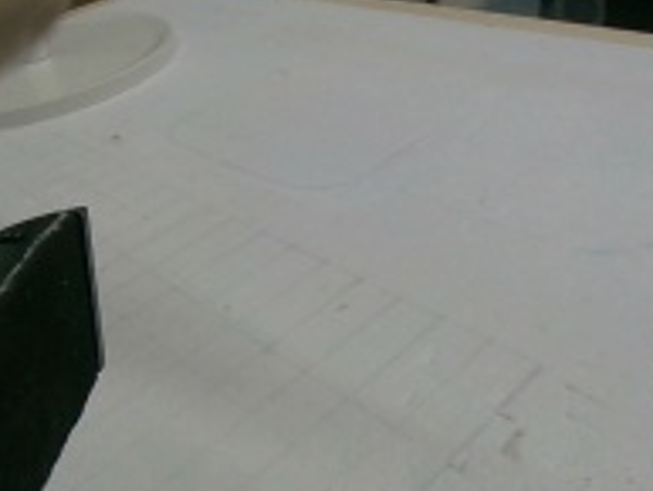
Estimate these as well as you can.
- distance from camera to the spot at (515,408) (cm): 22.1
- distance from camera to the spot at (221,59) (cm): 51.9
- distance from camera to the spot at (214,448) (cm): 22.4
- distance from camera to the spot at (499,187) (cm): 32.5
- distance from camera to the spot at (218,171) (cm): 37.6
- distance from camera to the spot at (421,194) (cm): 32.9
